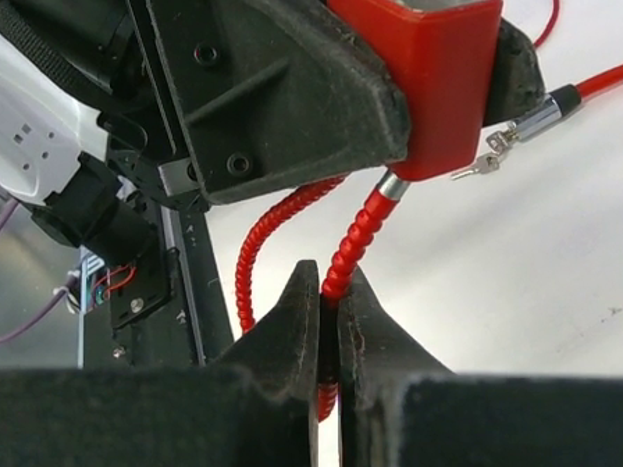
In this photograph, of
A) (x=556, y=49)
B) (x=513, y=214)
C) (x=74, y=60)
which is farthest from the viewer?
(x=556, y=49)

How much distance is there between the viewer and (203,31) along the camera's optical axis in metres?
0.136

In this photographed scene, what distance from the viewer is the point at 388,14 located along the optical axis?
79 mm

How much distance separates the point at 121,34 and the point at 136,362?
372mm

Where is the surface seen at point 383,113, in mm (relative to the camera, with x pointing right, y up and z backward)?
(11, 18, -81)

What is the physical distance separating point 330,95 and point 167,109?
0.081 m

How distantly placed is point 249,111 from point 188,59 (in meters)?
0.022

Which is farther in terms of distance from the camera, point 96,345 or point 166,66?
point 96,345

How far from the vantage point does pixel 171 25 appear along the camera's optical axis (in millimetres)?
134

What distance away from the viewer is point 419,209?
1.544ft

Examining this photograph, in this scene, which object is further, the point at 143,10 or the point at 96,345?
the point at 96,345

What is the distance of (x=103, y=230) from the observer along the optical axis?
22.10 inches

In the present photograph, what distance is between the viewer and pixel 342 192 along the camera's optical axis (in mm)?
526

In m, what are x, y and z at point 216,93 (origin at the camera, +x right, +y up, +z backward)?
(-0.024, 0.035, -0.137)

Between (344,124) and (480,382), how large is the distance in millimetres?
66

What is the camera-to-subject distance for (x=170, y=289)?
555mm

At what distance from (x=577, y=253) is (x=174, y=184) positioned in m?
0.281

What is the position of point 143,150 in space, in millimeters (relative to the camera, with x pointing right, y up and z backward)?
(-82, 41, -269)

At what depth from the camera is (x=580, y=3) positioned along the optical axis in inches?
20.44

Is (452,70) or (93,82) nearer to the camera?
(452,70)

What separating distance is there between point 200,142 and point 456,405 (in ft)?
0.384

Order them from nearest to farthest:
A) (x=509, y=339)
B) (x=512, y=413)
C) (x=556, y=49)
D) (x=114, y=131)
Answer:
(x=512, y=413) < (x=114, y=131) < (x=509, y=339) < (x=556, y=49)

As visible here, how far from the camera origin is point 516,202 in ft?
1.400
